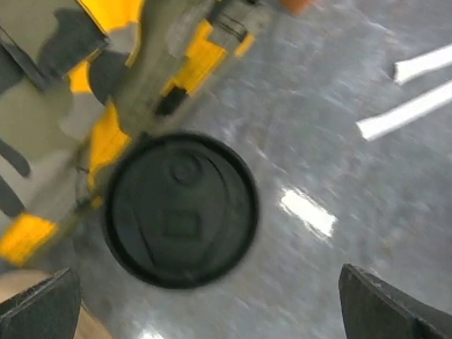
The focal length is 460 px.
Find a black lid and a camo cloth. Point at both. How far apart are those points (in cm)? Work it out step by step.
Black lid: at (182, 201), depth ≈ 24.0 cm
Camo cloth: at (5, 67), depth ≈ 29.5 cm
Offset in the image plane ≈ 15.0 cm
Depth offset = 29.5 - 24.0 = 5.5 cm
Straight-line distance = √(offset in the image plane² + depth offset²) = √(15.0² + 5.5²) = 16.0 cm
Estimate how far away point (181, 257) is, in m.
0.239
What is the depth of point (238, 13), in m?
0.321
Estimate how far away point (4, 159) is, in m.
0.297
